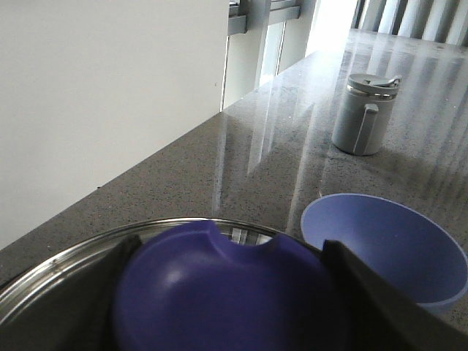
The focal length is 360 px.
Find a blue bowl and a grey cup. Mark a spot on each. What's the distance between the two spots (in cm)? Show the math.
Blue bowl: pixel (195, 290), depth ~ 9.0 cm
Grey cup: pixel (368, 102), depth ~ 58.2 cm
Gap in the image plane ~ 25.8 cm
Depth gap = 58.2 - 9.0 = 49.2 cm
Straight-line distance = sqrt(gap in the image plane**2 + depth gap**2) = sqrt(25.8**2 + 49.2**2) = 55.6 cm
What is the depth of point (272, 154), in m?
0.593
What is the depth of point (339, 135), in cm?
63.4
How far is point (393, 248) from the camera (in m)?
0.376
